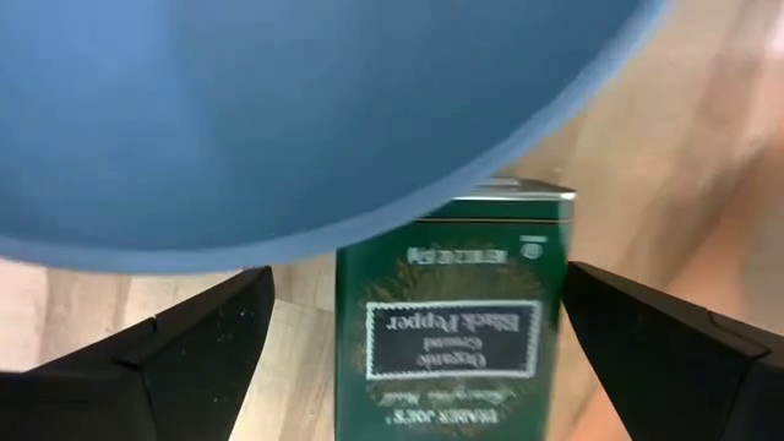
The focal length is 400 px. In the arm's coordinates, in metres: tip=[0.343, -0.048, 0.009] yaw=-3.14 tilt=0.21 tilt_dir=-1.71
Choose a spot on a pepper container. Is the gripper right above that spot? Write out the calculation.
Pepper container: at (453, 320)
Going straight down, the gripper lands at: (428, 285)
Gap right in the picture ≈ 0.005 m
Gap up in the picture ≈ -0.007 m
Picture right, in the arm's axes = (cos(yaw), sin(yaw)) = (cos(-3.14), sin(-3.14)) = (-1.000, -0.002)
Picture up, in the arm's axes = (-sin(yaw), cos(yaw)) = (0.002, -1.000)
Move = gap right × picture right + gap up × picture up = 0.005 × (-1.000, -0.002) + (-0.007) × (0.002, -1.000) = (-0.005, 0.007) m
Target = tip + move = (0.343, -0.048) + (-0.005, 0.007) = (0.338, -0.041) m
Length of the move = √((-0.005)² + 0.007²) = 0.009 m
Lined up (within 0.02 m)? 0.009 < 0.02, so yes
